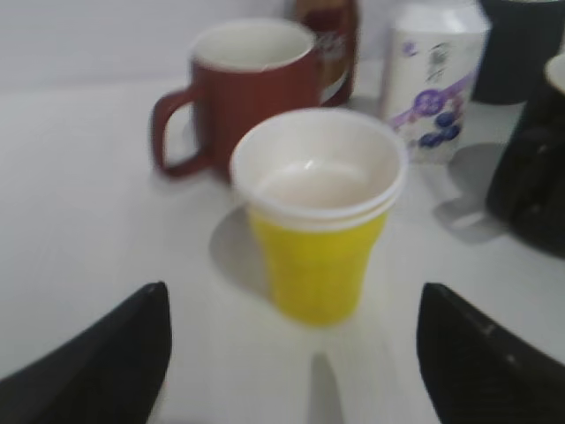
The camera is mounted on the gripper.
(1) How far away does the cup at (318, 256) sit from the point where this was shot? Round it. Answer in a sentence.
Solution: The camera is 17 cm from the cup at (318, 256).
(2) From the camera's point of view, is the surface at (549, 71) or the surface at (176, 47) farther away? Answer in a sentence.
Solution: The surface at (176, 47), it's more distant.
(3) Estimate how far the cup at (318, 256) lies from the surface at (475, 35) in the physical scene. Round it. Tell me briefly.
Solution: Looks like 17 cm.
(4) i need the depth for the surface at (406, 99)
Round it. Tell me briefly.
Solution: Roughly 28 cm.
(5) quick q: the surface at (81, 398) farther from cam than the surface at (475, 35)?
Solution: No.
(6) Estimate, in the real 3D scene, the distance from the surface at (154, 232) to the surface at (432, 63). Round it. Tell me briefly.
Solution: Around 20 cm.
